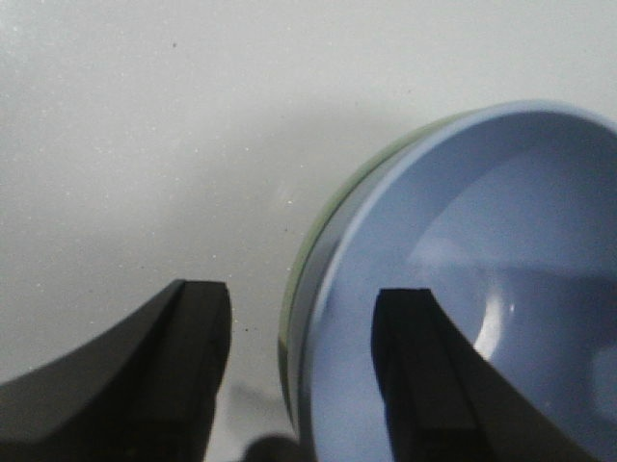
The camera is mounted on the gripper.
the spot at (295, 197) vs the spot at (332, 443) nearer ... The spot at (332, 443)
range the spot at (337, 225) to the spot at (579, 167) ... 3 inches
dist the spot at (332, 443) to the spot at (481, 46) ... 6 inches
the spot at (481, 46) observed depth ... 8 inches
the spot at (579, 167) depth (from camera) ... 6 inches
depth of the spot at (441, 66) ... 7 inches
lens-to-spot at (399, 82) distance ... 7 inches
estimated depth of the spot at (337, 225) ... 5 inches
